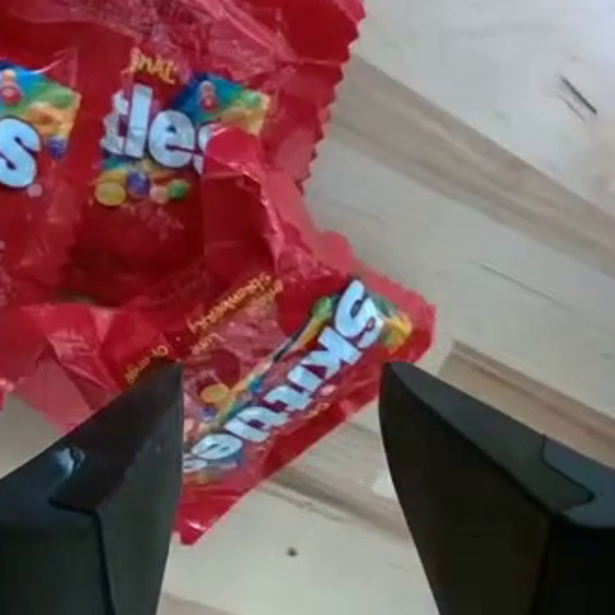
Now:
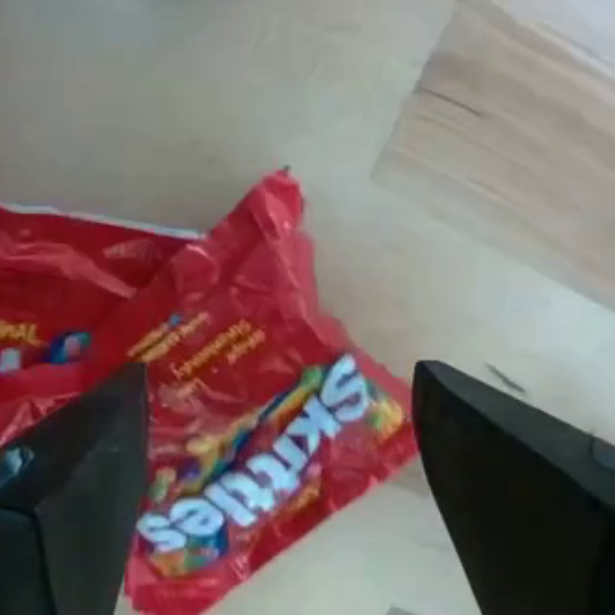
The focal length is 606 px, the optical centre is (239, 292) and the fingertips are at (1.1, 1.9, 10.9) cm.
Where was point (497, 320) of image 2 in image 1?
[570, 22]
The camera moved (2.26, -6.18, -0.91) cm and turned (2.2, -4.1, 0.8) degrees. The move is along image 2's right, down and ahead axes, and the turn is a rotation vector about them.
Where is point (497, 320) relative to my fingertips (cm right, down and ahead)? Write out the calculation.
In image 1: (570, 22)
Lens distortion: small
Without the rotation = (570, 22) rotated by (-2.2, 4.1, -0.8) degrees = (619, 34)
Parallax in y = 34 - 320 = -286 px
Pixels from centre = 34 - 292 = -258 px
Depth = (focal length * move down - pixels from centre * move ahead) / parallax = (606 * (-6.18) - (-258) * (-0.91)) / (-286) = (-3745.08 - 234.78) / (-286) = -3979.86 / (-286) = 13.9 cm
Right of the camera = (x - centre x) * depth / focal length = (497 - 239) * 13.9 / 606 = 5.9 cm
Down from the camera = (y - centre y) * depth / focal length = (320 - 292) * 13.9 / 606 = 0.6 cm
Offset = (right, down, depth) - fingertips = (5.9, 0.6, 13.9) - (1.1, 1.9, 10.9) = (4.8, -1.3, 3.0) cm
Is that point where the fingertips would close? no
